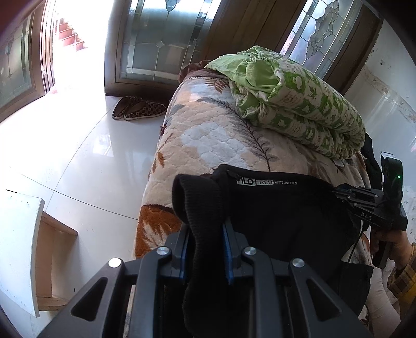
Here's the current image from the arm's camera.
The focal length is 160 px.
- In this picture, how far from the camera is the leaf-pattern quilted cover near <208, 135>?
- 10.1 inches
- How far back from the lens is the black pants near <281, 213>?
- 6.4 inches
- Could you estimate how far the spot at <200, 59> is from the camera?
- 29.4 inches
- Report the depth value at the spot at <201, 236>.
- 3.6 inches
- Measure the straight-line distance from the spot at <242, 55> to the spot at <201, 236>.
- 15.7 inches
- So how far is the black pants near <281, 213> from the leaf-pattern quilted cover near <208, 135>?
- 6.5 inches
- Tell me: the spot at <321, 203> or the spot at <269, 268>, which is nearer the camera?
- the spot at <269, 268>
